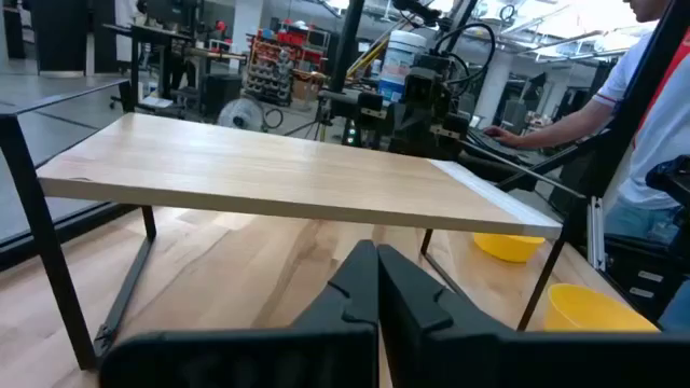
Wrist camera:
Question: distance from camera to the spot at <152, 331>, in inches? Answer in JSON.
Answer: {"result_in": 11.4}

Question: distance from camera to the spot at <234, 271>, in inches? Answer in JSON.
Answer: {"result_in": 15.4}

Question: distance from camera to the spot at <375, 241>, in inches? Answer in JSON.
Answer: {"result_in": 20.9}

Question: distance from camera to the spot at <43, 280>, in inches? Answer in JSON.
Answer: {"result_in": 12.4}

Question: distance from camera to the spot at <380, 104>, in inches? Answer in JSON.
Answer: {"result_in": 24.6}

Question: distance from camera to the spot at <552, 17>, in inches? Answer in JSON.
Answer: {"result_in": 122.3}

